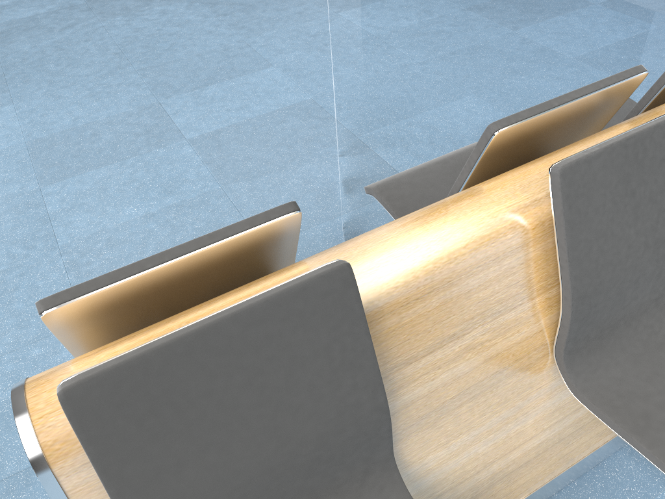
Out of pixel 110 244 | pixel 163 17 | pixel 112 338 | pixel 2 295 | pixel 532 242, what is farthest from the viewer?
pixel 163 17

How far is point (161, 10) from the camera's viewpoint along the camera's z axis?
4387mm

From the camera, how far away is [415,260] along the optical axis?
1.14 metres

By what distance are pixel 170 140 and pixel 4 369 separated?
4.73 ft

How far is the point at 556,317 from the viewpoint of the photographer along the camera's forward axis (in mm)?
1346

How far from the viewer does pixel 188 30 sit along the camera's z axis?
4057 mm

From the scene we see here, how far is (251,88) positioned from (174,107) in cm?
46

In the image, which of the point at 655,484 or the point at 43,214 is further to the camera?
the point at 43,214

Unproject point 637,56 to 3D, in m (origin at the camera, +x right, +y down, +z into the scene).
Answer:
(1.77, -1.12, 3.35)

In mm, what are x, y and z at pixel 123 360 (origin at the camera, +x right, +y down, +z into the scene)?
(-308, 163, 850)

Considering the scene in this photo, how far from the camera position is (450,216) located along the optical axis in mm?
1204

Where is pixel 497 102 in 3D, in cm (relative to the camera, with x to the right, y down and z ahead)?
(88, -78, 307)

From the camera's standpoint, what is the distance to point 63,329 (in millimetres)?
1018

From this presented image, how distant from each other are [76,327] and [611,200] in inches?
43.0

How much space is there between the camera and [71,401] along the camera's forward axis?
829 mm

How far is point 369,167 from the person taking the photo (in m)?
2.71

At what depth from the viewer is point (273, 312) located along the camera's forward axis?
935 millimetres

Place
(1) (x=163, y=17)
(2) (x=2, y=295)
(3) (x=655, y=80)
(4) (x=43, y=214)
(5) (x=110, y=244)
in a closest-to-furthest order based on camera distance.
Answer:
(2) (x=2, y=295) → (5) (x=110, y=244) → (4) (x=43, y=214) → (3) (x=655, y=80) → (1) (x=163, y=17)

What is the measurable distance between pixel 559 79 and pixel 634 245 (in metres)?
2.22

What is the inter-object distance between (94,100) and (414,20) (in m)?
2.15

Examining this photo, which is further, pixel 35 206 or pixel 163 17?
pixel 163 17

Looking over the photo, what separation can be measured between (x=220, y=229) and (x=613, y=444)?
1.28 metres

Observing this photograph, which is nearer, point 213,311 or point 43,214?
point 213,311
